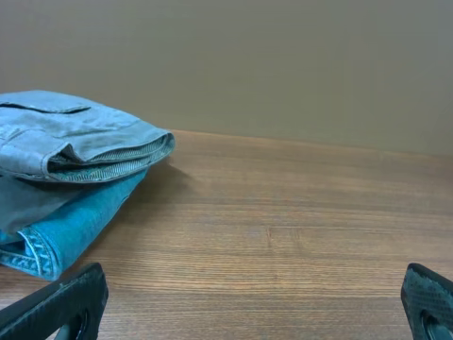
Question: how far sideways is the pale blue cloth near (40, 250) from the tool tip
Tell me briefly.
Answer: Probably 7.2 in left.

Question: How far are you from the grey cloth near (45, 143)? Measure from the fingertips. Tell me briefly.
Answer: Distance is 8.8 in.

Question: gripper pushed 3 in where it points... still short of the pale blue cloth near (40, 250)? Yes or no?
Answer: yes

